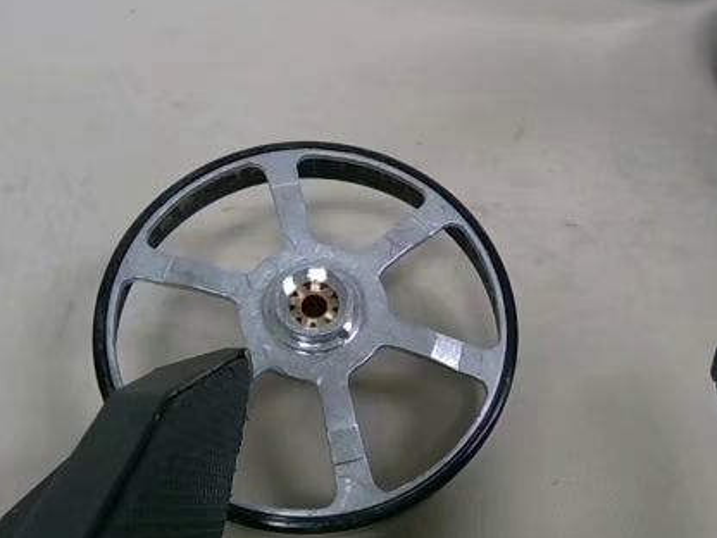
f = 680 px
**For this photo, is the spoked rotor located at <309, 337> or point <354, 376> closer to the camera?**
That's the spoked rotor located at <309, 337>.

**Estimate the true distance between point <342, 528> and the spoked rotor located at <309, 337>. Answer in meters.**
Just about 0.036 meters.

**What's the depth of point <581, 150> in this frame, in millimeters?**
Close to 199 millimeters.

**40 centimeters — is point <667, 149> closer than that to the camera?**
Yes.

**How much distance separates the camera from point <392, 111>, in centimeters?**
Close to 22.0 centimeters.

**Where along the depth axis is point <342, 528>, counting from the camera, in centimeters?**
12.3 centimeters, roughly.

